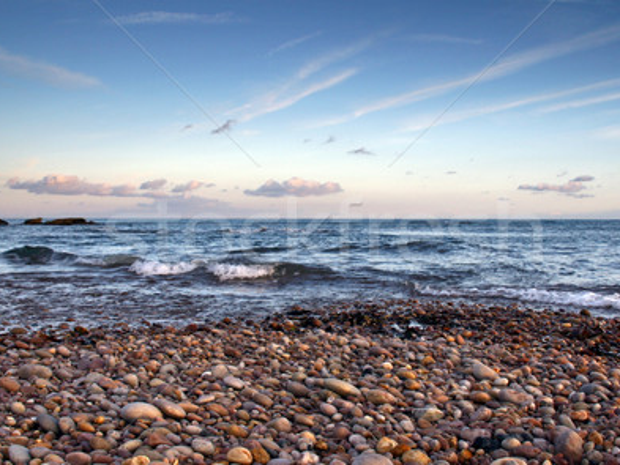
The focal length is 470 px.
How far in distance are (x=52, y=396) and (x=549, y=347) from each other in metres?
5.72

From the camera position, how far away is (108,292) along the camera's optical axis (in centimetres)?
1135

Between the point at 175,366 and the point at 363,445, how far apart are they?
7.93 feet

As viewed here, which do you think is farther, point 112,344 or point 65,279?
point 65,279

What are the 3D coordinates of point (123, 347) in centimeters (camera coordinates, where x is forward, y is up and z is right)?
(569, -138, -221)

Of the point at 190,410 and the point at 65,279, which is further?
the point at 65,279

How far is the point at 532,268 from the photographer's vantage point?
15.9 m

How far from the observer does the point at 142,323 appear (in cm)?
787

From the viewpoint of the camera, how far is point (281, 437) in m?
3.40

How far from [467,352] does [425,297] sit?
214 inches

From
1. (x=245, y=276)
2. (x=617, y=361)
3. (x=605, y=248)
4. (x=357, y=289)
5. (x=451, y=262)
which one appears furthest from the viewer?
(x=605, y=248)

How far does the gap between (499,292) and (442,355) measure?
6.53 metres

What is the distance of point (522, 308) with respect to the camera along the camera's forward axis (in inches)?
369

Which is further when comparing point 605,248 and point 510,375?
point 605,248

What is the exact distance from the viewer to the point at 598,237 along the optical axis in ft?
133

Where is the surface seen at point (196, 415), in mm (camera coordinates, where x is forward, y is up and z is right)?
(3708, -1430, -883)

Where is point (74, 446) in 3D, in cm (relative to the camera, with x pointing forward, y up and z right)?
(318, -143, -156)

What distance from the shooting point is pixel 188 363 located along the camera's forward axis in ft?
16.7

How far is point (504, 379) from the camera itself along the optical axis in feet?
14.8

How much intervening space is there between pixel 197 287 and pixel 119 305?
2852mm

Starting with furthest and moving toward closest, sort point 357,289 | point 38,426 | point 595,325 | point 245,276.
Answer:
point 245,276, point 357,289, point 595,325, point 38,426

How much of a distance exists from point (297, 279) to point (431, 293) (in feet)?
14.0

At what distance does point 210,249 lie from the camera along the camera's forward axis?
25.8 m
